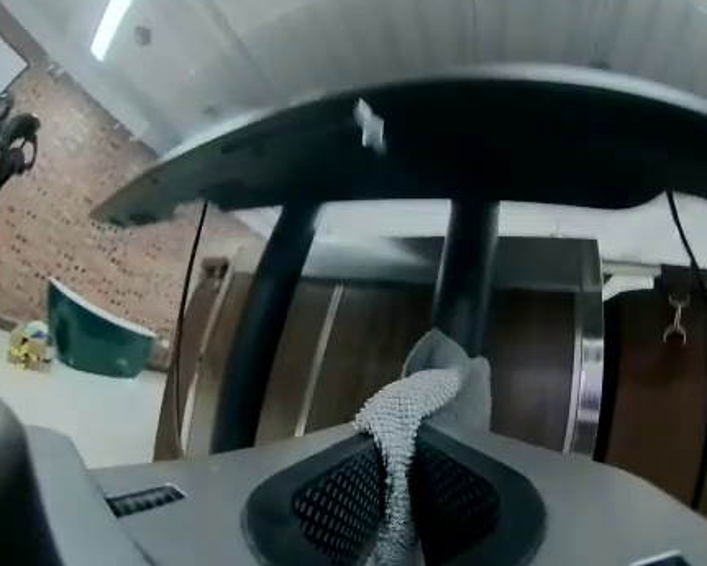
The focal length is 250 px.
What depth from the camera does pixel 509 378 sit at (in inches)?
9.39

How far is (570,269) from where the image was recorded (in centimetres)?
23.3

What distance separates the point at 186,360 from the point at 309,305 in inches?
24.63

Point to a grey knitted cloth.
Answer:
(409,414)

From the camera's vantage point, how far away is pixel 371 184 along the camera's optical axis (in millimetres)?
189

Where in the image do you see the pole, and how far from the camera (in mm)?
[465, 281], 190 mm

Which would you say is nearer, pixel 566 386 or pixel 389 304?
pixel 566 386

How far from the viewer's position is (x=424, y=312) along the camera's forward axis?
1.103 feet

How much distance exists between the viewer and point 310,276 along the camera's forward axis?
18.30 inches

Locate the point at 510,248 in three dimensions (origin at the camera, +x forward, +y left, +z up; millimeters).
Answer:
(280, -205, 47)

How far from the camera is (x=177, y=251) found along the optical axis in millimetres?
3420

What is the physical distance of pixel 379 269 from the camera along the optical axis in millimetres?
393

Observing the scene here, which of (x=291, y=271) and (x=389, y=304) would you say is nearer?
(x=291, y=271)

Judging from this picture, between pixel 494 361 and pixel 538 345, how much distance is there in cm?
5.7

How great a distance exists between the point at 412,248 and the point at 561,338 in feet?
0.806

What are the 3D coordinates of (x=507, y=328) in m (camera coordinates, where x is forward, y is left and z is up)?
(0.257, -0.184, -0.056)

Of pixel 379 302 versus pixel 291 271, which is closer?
pixel 291 271

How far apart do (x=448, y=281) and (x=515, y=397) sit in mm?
172

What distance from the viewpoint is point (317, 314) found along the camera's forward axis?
0.428 metres
